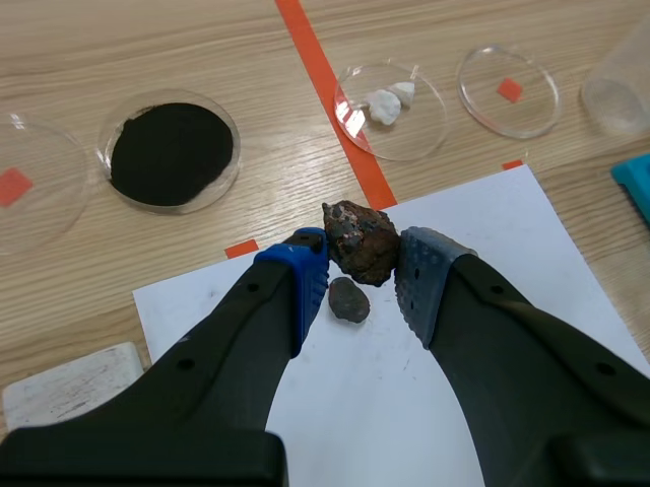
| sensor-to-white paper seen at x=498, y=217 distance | 29.1 cm |
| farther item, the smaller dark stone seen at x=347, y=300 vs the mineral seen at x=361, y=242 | The smaller dark stone |
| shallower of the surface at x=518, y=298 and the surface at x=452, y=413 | The surface at x=518, y=298 |
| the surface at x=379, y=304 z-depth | 25.3 cm |
